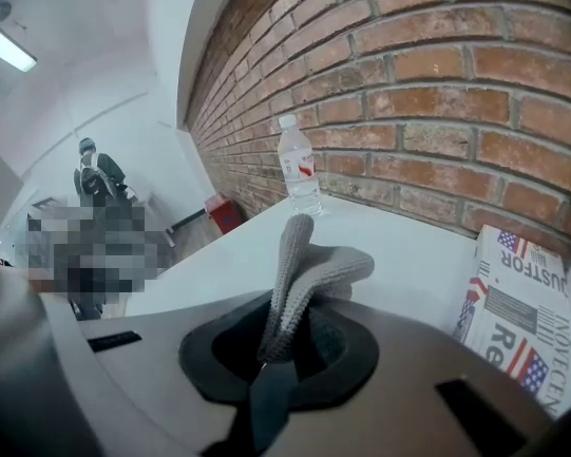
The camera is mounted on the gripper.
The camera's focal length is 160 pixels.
Query: camera to the folded grey cloth @ [309, 270] distance pls
Roughly is fine.
Result: ~0.10 m
Query: camera to pixel [243, 298] distance pls
Roughly is fine.
Result: ~0.25 m
Query: camera to pixel [173, 185] distance pls
Roughly is fine.
Result: ~2.10 m
Query: camera to pixel [224, 280] distance pls
Roughly is fine.
Result: ~0.29 m
Query: camera to pixel [207, 287] distance pls
Roughly is fine.
Result: ~0.29 m
Query: camera to pixel [264, 120] distance pls
Roughly is fine.
Result: ~0.48 m
Query: Pixel [268, 229] vs pixel [217, 296], which is nearer the lens?
Result: pixel [217, 296]
Query: What is the direct line distance between pixel [264, 120] and pixel [217, 296]? Roughly is fine.
Result: ~0.54 m
